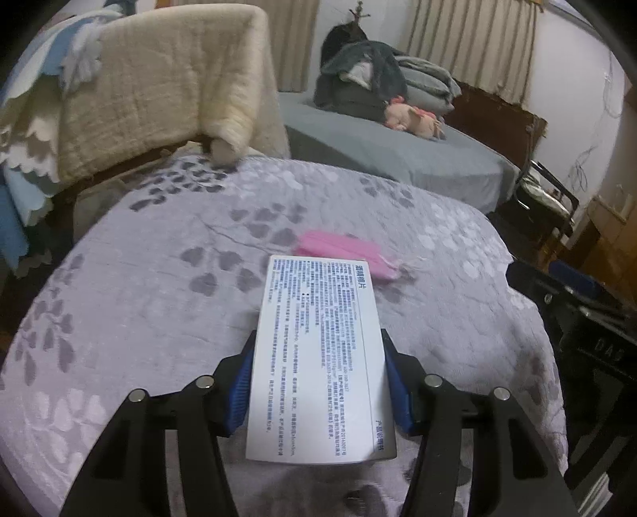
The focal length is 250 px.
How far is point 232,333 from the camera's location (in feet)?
0.515

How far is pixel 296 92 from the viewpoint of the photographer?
6.842ft

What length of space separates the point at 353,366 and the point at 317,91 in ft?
5.003

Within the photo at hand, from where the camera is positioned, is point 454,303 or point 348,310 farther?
point 454,303

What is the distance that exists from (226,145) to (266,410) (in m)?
0.336

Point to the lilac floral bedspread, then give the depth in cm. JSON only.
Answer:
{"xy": [139, 298], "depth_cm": 15.8}

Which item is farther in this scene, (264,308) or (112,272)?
(112,272)

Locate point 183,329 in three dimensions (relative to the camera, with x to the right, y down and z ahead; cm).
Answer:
(-9.5, 4.1, 15.0)

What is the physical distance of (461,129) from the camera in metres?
1.815

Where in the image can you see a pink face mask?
(342,255)

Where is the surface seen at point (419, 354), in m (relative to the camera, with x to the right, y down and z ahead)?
(0.076, 0.063, 0.165)

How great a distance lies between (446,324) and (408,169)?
20.90 inches

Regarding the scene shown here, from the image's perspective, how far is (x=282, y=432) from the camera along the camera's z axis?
72mm

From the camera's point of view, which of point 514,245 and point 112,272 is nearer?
point 112,272

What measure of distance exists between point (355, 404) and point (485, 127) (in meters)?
2.601

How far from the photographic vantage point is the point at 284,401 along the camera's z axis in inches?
3.16

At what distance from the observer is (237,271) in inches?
7.71

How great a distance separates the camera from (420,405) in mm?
68

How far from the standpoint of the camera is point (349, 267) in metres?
0.131
